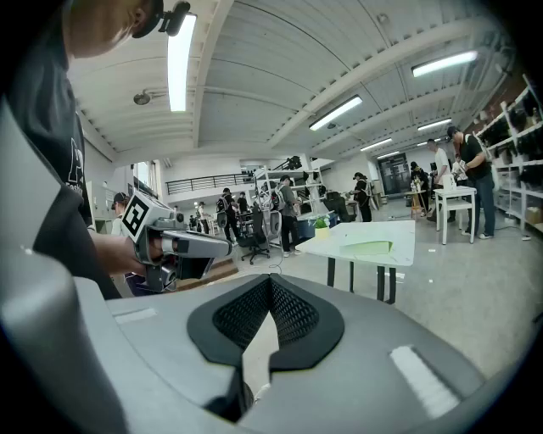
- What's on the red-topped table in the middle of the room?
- The tabletop is white, not red; something pale green is on it.
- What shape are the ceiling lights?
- The ceiling lights are long, narrow rectangles.
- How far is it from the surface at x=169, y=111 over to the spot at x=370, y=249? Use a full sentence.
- The real-world distance between the surface at x=169, y=111 and the spot at x=370, y=249 is approximately 3.05 m.
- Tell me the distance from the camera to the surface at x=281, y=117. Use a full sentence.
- The z-distance from the camera to the surface at x=281, y=117 is 2.46 m.
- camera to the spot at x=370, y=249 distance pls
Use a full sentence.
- The spot at x=370, y=249 sits 0.52 m from the camera.
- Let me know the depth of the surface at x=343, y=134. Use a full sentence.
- The camera is separated from the surface at x=343, y=134 by 3.37 m.
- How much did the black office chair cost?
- I can't tell the chair's price from a photo.
